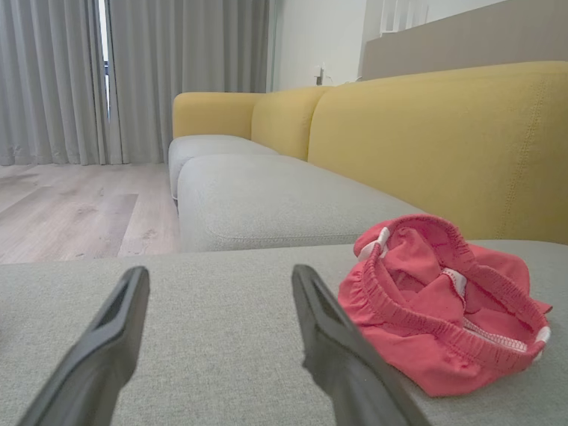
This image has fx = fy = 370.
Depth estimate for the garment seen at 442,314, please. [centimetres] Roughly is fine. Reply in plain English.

The z-distance from the camera to the garment seen at 442,314 is 30 cm.

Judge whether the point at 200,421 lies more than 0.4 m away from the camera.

no

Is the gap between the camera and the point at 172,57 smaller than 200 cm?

no

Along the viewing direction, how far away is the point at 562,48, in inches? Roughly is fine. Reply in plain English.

The point at 562,48 is at a depth of 41 in.

